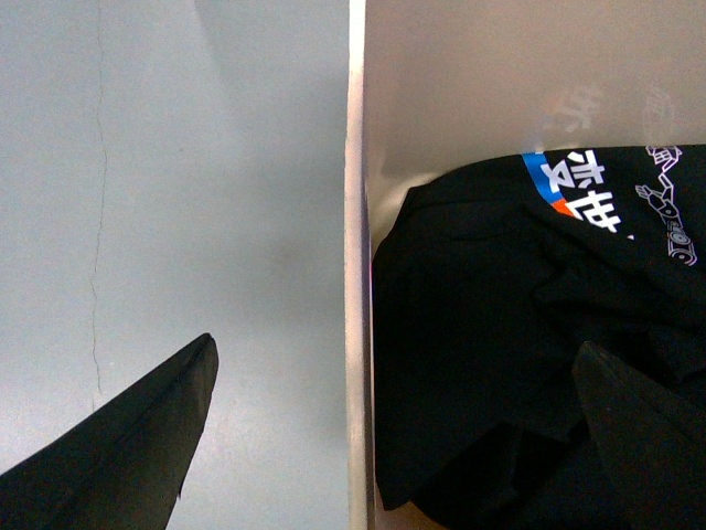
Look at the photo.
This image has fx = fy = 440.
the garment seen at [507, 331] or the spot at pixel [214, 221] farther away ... spot at pixel [214, 221]
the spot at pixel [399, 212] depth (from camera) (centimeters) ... 29.1
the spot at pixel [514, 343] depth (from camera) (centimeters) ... 25.5
